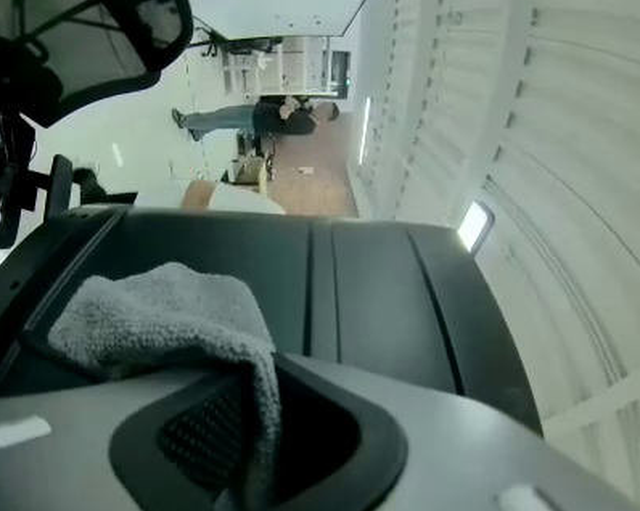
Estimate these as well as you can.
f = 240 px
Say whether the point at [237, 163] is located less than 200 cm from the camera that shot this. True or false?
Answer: false
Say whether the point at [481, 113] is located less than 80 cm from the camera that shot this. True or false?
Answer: false
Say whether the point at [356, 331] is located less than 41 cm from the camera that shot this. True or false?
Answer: true
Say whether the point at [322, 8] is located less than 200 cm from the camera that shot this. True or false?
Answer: true
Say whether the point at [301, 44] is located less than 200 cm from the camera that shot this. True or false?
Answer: false
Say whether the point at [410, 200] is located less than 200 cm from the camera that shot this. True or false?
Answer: false
